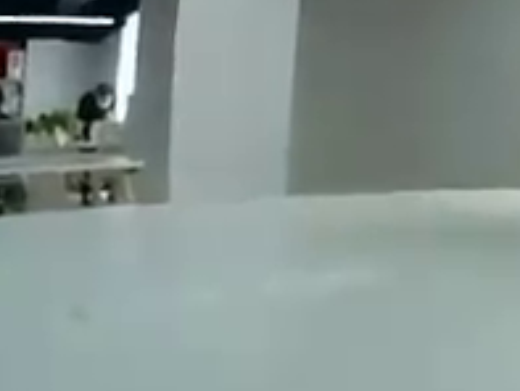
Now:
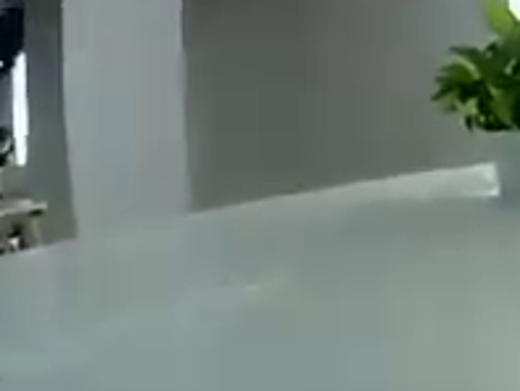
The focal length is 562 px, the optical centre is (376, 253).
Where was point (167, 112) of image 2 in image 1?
[273, 93]
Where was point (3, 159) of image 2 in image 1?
[103, 114]
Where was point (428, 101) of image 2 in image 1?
out of view
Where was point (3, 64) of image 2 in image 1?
[114, 22]
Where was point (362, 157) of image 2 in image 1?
[459, 164]
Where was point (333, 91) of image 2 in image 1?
[439, 95]
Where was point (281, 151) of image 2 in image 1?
[380, 147]
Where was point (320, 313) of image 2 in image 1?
[396, 309]
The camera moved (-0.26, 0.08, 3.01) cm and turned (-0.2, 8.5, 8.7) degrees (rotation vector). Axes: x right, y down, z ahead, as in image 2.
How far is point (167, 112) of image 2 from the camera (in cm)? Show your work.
In image 1: (273, 93)
Lens distortion: too large to triangulate
Estimated depth ≈ 316.0 cm
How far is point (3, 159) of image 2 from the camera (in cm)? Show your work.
In image 1: (103, 114)
Lens distortion: too large to triangulate
Estimated depth ≈ 385.5 cm
